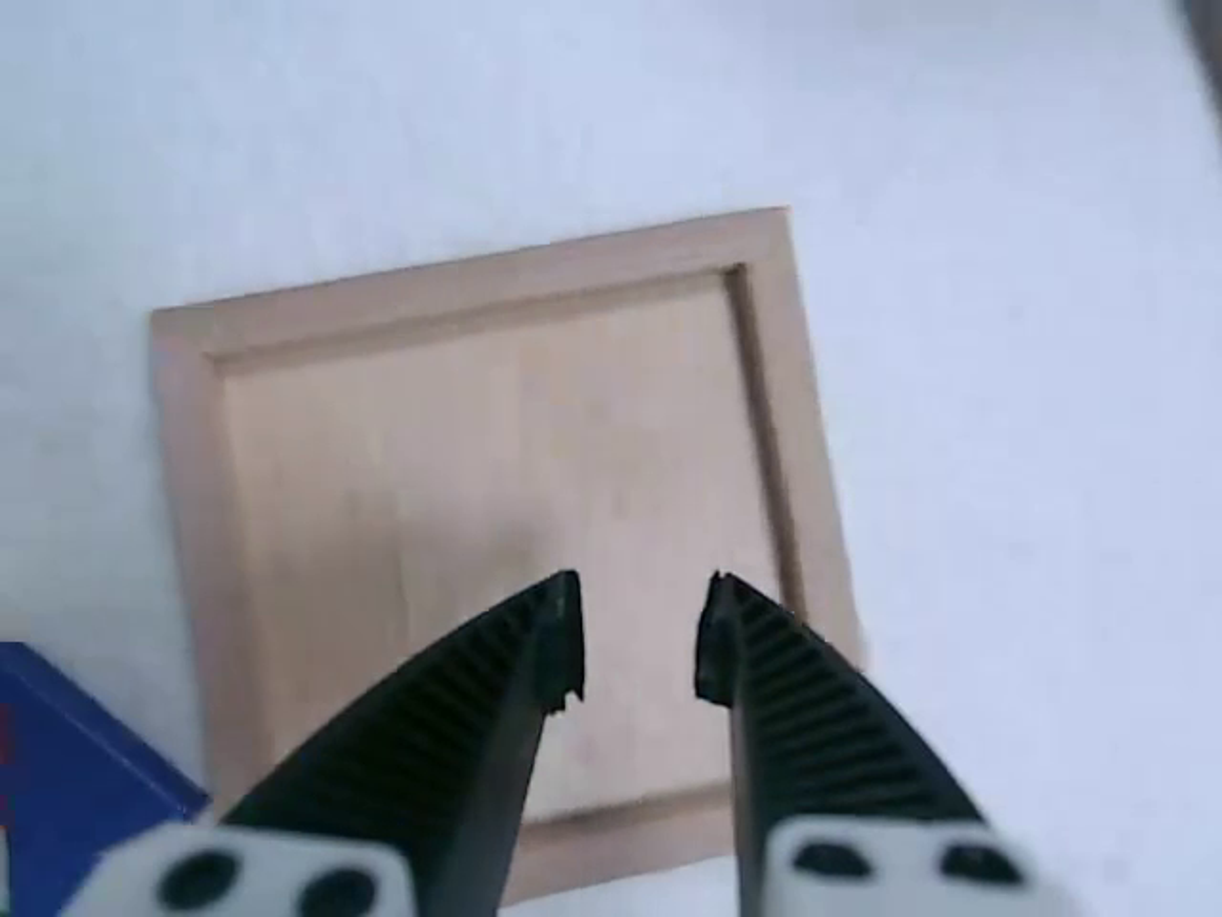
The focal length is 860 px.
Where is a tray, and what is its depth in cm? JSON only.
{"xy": [480, 293], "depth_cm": 18.7}
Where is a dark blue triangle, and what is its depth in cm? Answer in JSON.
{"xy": [75, 763], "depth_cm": 17.7}
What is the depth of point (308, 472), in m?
0.19
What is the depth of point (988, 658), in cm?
19.8
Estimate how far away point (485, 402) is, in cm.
18.9
